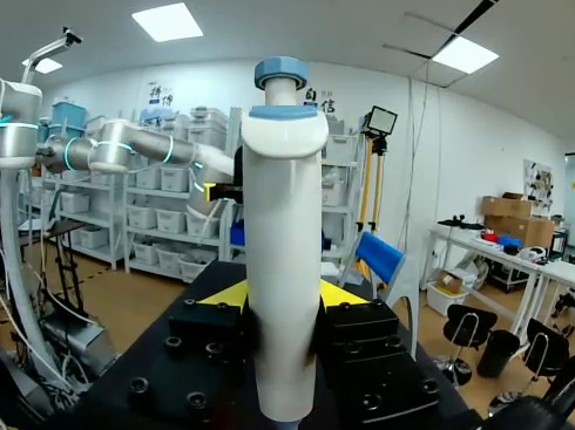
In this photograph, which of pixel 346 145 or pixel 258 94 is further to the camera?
pixel 258 94

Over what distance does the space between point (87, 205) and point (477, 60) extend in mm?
5086

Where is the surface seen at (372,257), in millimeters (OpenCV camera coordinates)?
(205, 105, 570)

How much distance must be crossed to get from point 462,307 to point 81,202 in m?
3.968

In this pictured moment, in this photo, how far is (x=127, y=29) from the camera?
1628mm

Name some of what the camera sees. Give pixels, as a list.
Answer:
- pipette [283, 188]

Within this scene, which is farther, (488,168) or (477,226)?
(488,168)

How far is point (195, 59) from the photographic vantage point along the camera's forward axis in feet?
8.227

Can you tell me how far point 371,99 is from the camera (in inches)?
102.23

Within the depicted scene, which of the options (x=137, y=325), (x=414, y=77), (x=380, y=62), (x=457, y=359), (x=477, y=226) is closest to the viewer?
(x=457, y=359)

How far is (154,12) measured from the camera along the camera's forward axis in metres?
1.415

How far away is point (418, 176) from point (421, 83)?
4.106 feet

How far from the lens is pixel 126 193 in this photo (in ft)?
7.268

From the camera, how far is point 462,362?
1130 mm

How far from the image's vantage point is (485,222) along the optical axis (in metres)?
2.732

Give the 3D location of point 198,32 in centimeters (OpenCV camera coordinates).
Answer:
(-90.3, -182.2, 187.6)

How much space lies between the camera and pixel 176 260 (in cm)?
226.9

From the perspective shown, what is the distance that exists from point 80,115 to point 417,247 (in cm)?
508.2
